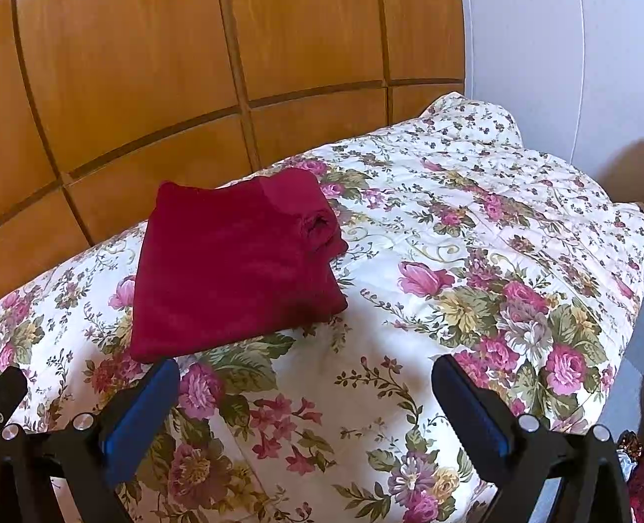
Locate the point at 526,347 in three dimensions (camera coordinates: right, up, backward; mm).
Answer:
(199, -80, -238)

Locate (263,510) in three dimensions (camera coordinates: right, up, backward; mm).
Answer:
(-38, -174, -158)

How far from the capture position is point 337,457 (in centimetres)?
18.8

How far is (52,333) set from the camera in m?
0.286

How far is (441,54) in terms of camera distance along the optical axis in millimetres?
713

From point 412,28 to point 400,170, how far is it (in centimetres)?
47.2

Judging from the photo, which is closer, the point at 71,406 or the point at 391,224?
the point at 71,406

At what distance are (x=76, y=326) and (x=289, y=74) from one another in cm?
59.1

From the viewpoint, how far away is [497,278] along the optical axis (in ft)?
1.020

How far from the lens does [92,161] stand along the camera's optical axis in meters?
0.421

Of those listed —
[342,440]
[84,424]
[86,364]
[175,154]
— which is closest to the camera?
[84,424]

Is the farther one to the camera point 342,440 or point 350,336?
point 350,336

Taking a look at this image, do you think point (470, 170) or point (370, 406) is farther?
point (470, 170)

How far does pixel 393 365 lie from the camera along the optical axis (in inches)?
9.59

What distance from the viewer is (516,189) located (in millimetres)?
483

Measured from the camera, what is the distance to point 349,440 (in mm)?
197

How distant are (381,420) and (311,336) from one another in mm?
101

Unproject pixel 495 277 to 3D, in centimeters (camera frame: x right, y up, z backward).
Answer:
(20.2, -1.7, -31.3)

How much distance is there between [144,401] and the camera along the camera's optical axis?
0.244ft

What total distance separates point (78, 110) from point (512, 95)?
1114mm

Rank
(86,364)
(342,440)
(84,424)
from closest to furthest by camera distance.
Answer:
(84,424) < (342,440) < (86,364)

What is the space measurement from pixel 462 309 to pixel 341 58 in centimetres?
59.9

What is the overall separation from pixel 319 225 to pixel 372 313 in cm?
9.7
